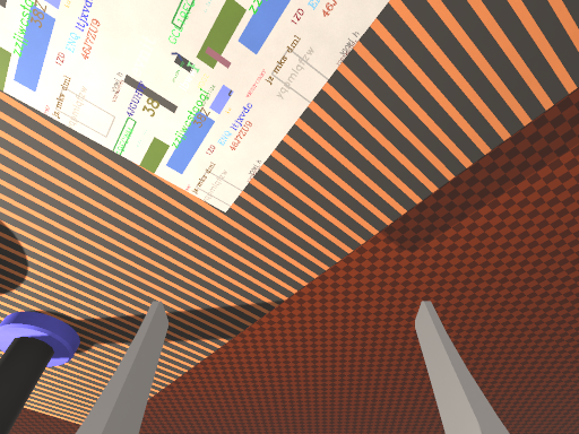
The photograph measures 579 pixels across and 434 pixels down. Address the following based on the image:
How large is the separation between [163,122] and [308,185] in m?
0.125

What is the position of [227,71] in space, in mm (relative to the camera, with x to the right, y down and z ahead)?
(-43, -101, 246)

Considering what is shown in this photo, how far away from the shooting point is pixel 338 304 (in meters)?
1.625

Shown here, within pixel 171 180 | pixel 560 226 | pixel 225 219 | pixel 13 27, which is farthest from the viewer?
pixel 560 226

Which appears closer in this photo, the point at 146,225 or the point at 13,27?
the point at 13,27

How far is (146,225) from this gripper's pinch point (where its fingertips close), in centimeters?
23.0

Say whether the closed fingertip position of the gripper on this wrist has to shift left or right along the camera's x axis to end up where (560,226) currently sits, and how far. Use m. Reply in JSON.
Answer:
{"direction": "right", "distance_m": 1.013}

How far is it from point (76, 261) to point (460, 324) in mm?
1763

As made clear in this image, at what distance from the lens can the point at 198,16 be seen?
22.6 cm

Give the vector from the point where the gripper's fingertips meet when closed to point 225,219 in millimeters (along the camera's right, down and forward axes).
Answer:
(-60, -37, 177)

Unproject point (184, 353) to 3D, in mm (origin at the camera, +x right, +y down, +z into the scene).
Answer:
(-138, 180, 466)

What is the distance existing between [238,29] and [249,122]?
0.207 feet

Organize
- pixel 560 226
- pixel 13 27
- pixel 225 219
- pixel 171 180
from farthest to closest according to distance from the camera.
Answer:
1. pixel 560 226
2. pixel 225 219
3. pixel 171 180
4. pixel 13 27

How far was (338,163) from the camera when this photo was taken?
0.947ft

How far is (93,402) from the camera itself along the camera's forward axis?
1.831 feet

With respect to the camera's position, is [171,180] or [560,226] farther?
[560,226]

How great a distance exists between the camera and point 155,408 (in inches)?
90.81

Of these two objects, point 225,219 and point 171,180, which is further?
point 225,219

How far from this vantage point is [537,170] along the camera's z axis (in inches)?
46.40

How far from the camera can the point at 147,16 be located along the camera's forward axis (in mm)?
226

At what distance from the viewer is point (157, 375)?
0.503m

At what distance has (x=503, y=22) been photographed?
0.737ft

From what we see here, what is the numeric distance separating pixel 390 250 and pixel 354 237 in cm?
113.4

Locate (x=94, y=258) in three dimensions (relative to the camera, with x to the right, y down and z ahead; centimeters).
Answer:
(-19.9, 4.2, 36.1)

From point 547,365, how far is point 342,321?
47.16 inches

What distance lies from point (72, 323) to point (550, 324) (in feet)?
6.574
